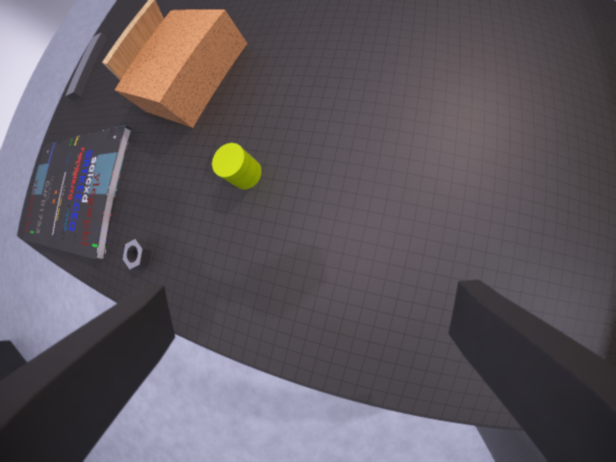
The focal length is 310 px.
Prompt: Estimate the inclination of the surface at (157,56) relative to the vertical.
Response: 90°.

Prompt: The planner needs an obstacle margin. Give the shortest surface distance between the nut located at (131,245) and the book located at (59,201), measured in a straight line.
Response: 4.8 centimeters.

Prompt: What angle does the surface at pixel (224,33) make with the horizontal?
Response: 90°.

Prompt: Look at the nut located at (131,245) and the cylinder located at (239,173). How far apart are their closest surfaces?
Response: 10.6 centimeters.

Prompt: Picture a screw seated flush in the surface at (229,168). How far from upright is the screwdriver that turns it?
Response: 1°.

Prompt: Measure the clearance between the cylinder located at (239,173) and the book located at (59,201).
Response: 15.4 centimeters.

